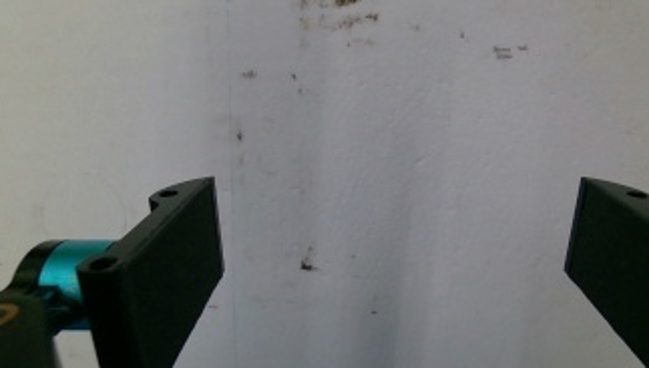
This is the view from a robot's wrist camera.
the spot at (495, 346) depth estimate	21.6 cm
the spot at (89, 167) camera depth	24.5 cm
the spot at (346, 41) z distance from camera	21.6 cm
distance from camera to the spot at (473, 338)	21.8 cm
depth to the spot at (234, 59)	22.6 cm
